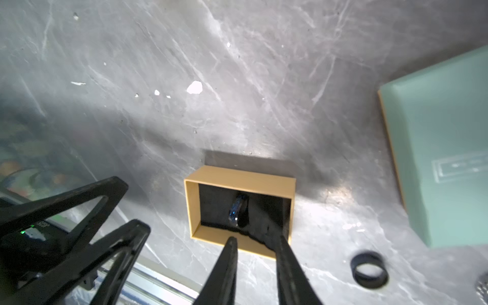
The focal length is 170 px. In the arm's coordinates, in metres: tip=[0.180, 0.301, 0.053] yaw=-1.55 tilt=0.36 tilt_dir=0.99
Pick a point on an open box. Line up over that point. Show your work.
Open box: pixel (239, 177)
Going straight down, the gripper lands at: (264, 213)
Error right in the picture ≈ -0.021 m
Error up in the picture ≈ 0.022 m
Picture right, in the arm's axes = (cos(yaw), sin(yaw)) = (cos(-1.55), sin(-1.55)) = (0.021, -1.000)
Picture up, in the arm's axes = (-sin(yaw), cos(yaw)) = (1.000, 0.021)
Move = error right × picture right + error up × picture up = -0.021 × (0.021, -1.000) + 0.022 × (1.000, 0.021) = (0.022, 0.021) m
New position = tip + move = (0.180, 0.301) + (0.022, 0.021) = (0.202, 0.322) m
Distance to move = √(0.022² + 0.021²) = 0.030 m
Lined up before moving (within 0.02 m)? 0.030 ≥ 0.02, so no
